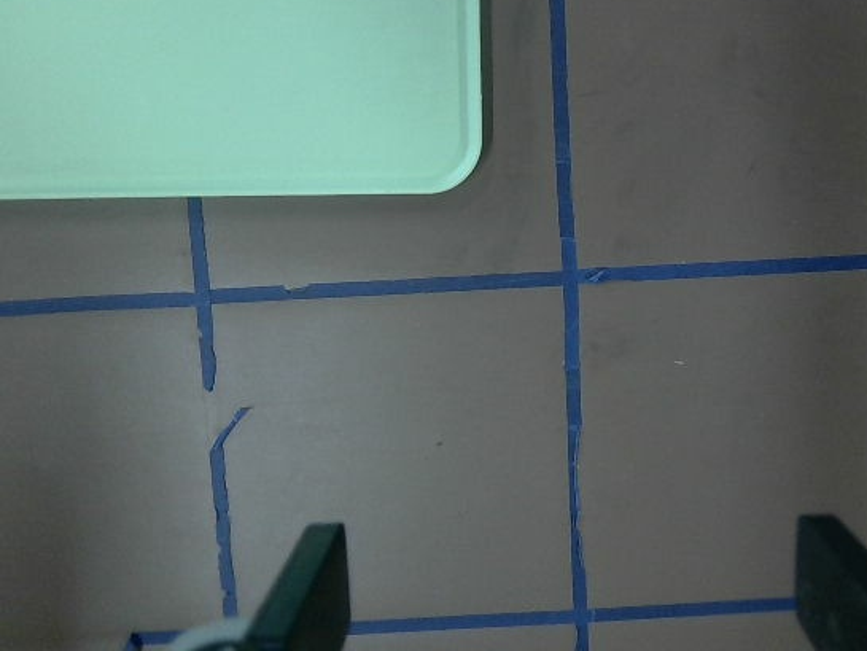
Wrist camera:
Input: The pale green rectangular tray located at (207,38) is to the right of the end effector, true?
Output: nope
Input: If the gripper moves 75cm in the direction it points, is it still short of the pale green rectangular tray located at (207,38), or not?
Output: nope
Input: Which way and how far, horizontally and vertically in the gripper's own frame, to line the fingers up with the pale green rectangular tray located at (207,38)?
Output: left by 20.9cm, then up by 17.3cm
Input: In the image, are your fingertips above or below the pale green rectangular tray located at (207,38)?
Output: below
